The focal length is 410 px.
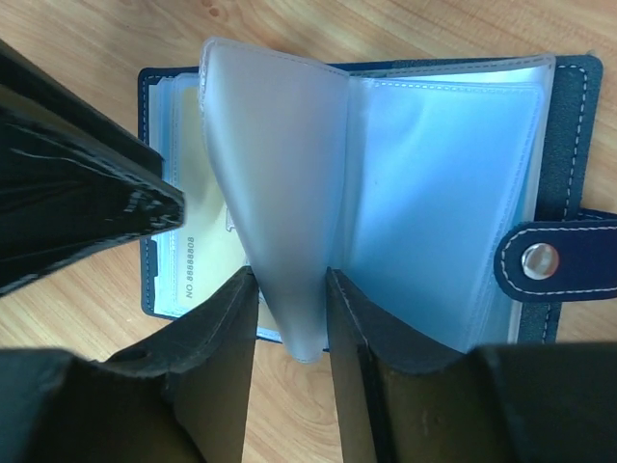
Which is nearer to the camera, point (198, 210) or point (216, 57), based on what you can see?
point (216, 57)

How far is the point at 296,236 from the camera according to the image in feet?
0.426

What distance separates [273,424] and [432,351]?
11.7cm

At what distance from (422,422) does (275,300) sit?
87mm

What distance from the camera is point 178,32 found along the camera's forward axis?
161 millimetres

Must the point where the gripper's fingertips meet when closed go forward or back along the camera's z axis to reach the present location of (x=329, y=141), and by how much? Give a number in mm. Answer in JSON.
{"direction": "back", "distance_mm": 19}

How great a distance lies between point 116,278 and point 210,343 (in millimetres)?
129

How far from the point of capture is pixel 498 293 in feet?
0.400

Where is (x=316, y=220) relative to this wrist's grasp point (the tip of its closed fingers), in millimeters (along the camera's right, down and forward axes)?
(13, -21, -17)

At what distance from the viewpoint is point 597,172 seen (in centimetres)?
12.4

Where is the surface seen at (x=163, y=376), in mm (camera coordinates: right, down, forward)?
(-17, 17, 48)

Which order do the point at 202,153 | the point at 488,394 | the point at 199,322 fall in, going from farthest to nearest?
the point at 202,153 → the point at 199,322 → the point at 488,394

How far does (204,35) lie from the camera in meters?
0.158

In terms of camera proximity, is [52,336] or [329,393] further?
[52,336]

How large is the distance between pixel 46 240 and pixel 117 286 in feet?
0.267

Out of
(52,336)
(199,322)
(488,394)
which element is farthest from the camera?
(52,336)

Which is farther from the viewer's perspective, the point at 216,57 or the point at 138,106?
the point at 138,106

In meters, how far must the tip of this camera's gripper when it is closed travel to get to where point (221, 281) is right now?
0.025

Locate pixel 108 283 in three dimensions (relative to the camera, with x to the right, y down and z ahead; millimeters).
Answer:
(-93, 24, 189)

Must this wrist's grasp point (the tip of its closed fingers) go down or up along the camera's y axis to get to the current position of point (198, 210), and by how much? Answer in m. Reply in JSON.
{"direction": "up", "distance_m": 0.025}

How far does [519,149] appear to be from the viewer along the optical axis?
114 mm

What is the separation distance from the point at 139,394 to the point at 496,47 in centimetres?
13.5

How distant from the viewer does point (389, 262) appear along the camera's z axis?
0.133 m

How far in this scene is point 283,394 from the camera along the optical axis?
167 mm

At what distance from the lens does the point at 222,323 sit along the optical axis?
0.091 meters

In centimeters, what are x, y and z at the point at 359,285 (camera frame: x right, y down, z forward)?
(1.7, 1.8, 13.9)

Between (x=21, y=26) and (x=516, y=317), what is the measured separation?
0.781 ft
